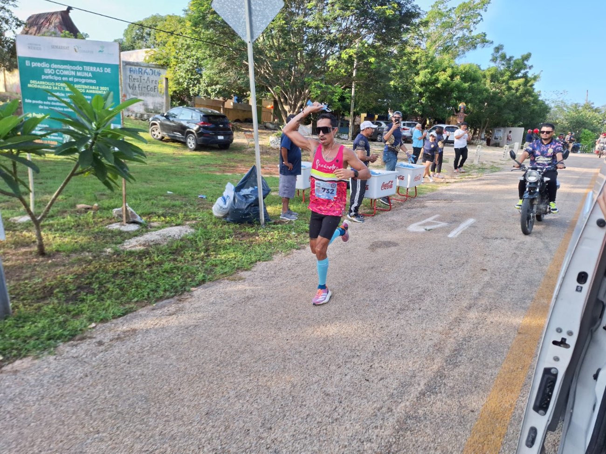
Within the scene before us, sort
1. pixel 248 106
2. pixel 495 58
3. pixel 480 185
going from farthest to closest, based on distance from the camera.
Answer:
pixel 495 58
pixel 248 106
pixel 480 185

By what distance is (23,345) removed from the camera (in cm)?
334

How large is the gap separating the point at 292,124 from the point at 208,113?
1303 cm

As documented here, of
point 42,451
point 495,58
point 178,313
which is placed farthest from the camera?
point 495,58

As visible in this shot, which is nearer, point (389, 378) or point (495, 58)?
point (389, 378)

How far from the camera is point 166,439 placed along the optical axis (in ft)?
8.10

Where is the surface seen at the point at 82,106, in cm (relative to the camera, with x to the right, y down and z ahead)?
(-243, -132, 452)

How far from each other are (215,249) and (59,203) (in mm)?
3666

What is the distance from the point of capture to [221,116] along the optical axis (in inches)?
671

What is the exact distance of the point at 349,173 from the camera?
402cm

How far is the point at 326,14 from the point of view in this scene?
16375 millimetres

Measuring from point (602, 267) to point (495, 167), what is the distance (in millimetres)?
18635

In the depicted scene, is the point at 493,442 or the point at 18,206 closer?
the point at 493,442

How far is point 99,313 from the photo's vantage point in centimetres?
391

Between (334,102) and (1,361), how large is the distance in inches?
983

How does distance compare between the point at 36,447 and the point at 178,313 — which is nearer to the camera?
the point at 36,447

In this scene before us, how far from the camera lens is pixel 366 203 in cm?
940

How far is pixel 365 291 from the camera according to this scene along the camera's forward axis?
182 inches

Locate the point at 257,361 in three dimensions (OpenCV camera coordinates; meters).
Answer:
(-0.36, 1.07, 3.26)

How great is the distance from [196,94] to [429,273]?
23.8 m

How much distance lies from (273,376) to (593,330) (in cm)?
205

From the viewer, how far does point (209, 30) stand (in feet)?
56.2

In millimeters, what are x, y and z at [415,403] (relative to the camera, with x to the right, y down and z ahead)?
(772, 1215, 2818)
